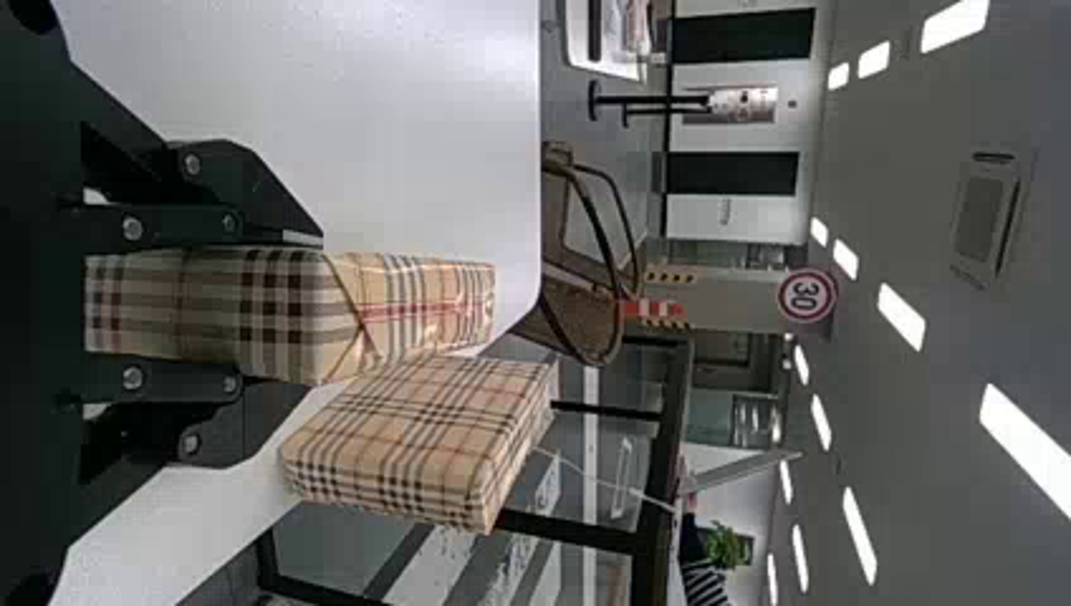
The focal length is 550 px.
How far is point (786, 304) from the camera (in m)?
4.64
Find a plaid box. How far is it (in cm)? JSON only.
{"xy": [410, 450], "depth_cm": 24.1}
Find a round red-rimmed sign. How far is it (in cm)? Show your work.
Position in the image: (809, 286)
Endpoints: (808, 271), (808, 321)
Span in the image = 321 − 271 = 50 px
Real span ≈ 42.9 cm
Distance = focal length × real span ÷ span in the image = 550 × 42.9 ÷ 50 = 471.9 cm
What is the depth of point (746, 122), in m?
9.52
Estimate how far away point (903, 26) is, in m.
5.48
